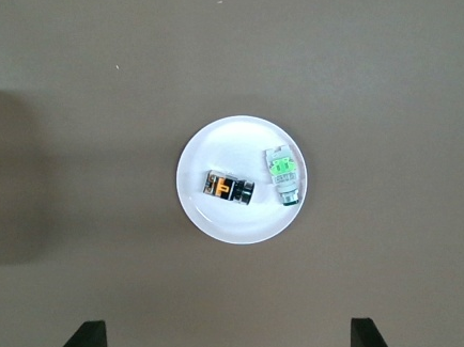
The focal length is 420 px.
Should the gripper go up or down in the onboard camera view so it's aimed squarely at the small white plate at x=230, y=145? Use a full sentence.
From the wrist cam's viewpoint, getting the tool on the small white plate means going up.
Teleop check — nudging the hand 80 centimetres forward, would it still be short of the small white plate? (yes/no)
No
